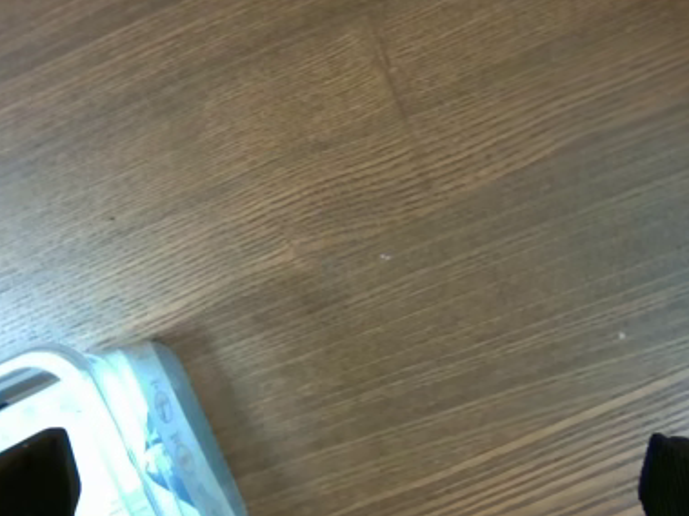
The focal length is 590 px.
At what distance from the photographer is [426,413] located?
29.1 centimetres

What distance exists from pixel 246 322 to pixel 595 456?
184mm

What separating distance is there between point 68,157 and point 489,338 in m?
0.235

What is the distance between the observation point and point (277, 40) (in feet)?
0.982

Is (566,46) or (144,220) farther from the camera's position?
(144,220)

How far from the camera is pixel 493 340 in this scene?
0.287m

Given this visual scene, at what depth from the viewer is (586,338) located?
0.282 m

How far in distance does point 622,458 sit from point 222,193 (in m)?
0.237

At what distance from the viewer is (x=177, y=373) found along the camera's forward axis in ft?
0.983

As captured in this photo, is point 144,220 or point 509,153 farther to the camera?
point 144,220

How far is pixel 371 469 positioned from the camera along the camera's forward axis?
29.4 cm

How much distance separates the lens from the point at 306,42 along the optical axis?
0.976 ft

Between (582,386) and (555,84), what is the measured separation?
0.148m

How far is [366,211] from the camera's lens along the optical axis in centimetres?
29.4

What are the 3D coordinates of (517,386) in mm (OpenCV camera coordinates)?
(85, 63, 286)

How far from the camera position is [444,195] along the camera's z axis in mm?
290

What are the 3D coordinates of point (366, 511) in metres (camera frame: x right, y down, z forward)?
(0.011, 0.125, 0.294)

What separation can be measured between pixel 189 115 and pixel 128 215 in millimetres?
60

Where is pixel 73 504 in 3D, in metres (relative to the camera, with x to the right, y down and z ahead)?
(-0.043, 0.039, 0.097)

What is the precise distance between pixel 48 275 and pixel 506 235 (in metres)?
0.235

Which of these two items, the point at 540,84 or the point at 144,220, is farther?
the point at 144,220
